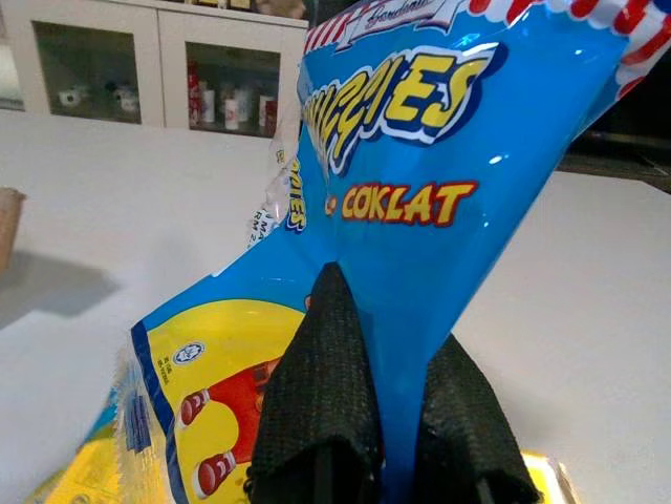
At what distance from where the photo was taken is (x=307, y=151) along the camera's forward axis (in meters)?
0.140

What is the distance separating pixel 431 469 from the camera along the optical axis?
60 mm

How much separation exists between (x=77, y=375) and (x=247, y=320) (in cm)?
15.1

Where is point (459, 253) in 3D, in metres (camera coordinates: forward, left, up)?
(0.064, -0.019, -0.001)

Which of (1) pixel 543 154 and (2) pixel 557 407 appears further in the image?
(2) pixel 557 407

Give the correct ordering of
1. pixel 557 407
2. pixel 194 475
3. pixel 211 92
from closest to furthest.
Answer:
1. pixel 194 475
2. pixel 557 407
3. pixel 211 92

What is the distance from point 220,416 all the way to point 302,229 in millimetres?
63

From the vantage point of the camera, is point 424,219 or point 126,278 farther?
point 126,278

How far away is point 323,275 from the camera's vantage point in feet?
0.320

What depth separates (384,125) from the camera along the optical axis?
88 millimetres

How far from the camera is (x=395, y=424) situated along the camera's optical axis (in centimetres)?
6.4

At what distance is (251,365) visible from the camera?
0.351ft

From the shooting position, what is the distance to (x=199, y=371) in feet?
0.369

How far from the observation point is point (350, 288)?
85mm

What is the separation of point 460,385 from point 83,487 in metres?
0.146

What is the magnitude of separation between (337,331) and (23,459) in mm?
186

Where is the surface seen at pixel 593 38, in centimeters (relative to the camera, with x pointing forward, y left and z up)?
(6.5, -4.0, 3.2)

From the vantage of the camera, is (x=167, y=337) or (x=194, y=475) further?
(x=167, y=337)

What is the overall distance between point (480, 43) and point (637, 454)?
0.826 ft

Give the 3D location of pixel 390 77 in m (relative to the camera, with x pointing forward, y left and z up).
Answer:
(0.093, -0.012, 0.037)

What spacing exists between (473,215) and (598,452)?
0.229 metres

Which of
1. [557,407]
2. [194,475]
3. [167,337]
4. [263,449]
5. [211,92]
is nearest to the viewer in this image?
[263,449]

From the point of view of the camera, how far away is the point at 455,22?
3.22 inches
